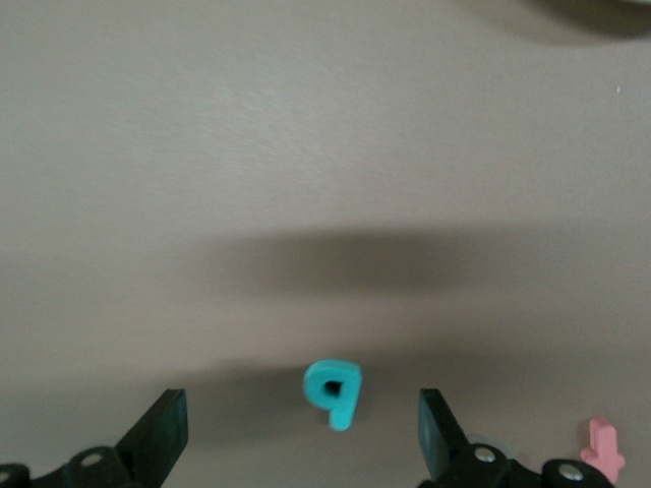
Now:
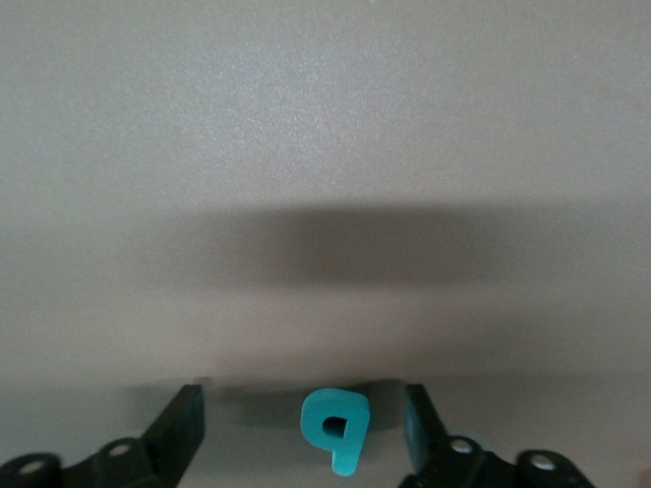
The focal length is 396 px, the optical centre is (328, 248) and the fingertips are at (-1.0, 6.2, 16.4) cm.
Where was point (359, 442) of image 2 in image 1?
[353, 400]
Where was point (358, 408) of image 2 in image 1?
[353, 372]
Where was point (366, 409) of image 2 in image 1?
[359, 372]
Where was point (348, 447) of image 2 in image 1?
[344, 405]
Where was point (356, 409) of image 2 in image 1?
[351, 373]
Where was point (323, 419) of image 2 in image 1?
[323, 383]
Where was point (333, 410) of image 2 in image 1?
[331, 376]
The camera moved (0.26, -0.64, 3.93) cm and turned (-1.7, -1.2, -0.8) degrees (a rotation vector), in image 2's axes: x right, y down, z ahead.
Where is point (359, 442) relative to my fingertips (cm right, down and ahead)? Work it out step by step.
Match in image 1: (353, 400)
Lens distortion: small
Corrected for the turn = (353, 400) rotated by (1.7, 1.2, 0.8) degrees = (359, 387)
Parallax in y = 387 − 442 = -55 px
Pixels from centre = 387 − 248 = 139 px
Depth = (focal length × move down − pixels from centre × move ahead) / parallax = (396 × (-0.64) − 139 × 3.93) / (-55) = (-253.44 − 546.27) / (-55) = -799.71 / (-55) = 14.5 cm
Right of the camera = (x − centre x) × depth / focal length = (359 − 328) × 14.5 / 396 = 1.1 cm
Down from the camera = (y − centre y) × depth / focal length = (442 − 248) × 14.5 / 396 = 7.1 cm
Offset = (right, down, depth) − fingertips = (1.1, 7.1, 14.5) − (-1.0, 6.2, 16.4) = (2.1, 0.9, -1.9) cm
Between the fingers? maybe
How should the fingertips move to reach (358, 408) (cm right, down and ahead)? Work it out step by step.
Match in image 1: (353, 372)
Lens distortion: small
Corrected for the turn = (353, 372) rotated by (1.7, 1.2, 0.8) degrees = (359, 360)
Parallax in y = 360 − 408 = -48 px
Pixels from centre = 360 − 248 = 112 px
Depth = (focal length × move down − pixels from centre × move ahead) / parallax = (396 × (-0.64) − 112 × 3.93) / (-48) = (-253.44 − 440.16) / (-48) = -693.6 / (-48) = 14.5 cm
Right of the camera = (x − centre x) × depth / focal length = (358 − 328) × 14.5 / 396 = 1.1 cm
Down from the camera = (y − centre y) × depth / focal length = (408 − 248) × 14.5 / 396 = 5.9 cm
Offset = (right, down, depth) − fingertips = (1.1, 5.9, 14.5) − (-1.0, 6.2, 16.4) = (2.1, -0.3, -1.9) cm
Between the fingers? maybe
